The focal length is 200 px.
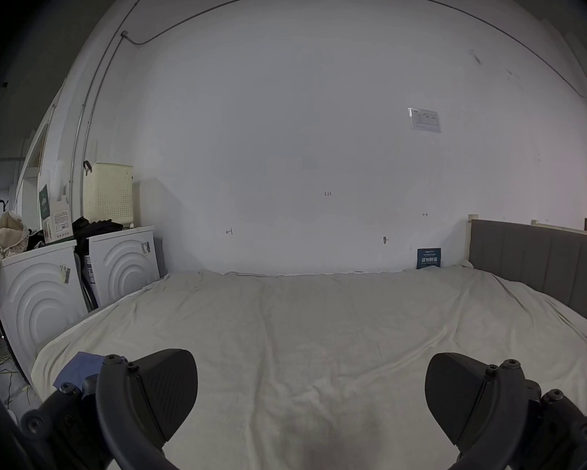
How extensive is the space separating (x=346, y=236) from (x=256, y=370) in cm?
93.6

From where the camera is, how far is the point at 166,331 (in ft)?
1.750

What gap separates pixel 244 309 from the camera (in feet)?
2.295

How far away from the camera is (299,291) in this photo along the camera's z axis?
869 millimetres

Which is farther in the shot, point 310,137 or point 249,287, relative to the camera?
point 310,137

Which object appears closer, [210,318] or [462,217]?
[210,318]

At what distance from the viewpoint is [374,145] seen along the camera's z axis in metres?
1.099

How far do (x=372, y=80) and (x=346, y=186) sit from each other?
2.553ft

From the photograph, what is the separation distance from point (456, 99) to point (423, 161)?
25.29 inches

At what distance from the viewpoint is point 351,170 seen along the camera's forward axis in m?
1.140

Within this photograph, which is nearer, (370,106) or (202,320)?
(202,320)

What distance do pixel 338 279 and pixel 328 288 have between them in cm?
14.7

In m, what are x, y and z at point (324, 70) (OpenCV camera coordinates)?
(0.173, -1.109, 1.082)

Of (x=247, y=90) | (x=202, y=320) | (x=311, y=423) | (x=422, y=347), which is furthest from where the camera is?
(x=247, y=90)

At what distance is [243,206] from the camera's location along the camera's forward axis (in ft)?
4.167

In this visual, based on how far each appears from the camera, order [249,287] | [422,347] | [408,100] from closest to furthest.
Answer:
[422,347], [249,287], [408,100]

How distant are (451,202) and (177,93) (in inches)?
86.42

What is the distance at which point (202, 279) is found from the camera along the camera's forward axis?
1.091m

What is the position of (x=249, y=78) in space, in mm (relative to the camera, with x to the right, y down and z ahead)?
(-336, -1105, 1168)

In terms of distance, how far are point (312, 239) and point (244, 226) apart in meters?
0.436

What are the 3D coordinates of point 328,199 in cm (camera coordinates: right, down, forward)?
(19.9, -20.8, 117.9)

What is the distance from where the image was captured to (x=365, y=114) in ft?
3.553

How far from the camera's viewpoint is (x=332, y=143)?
114.1 cm
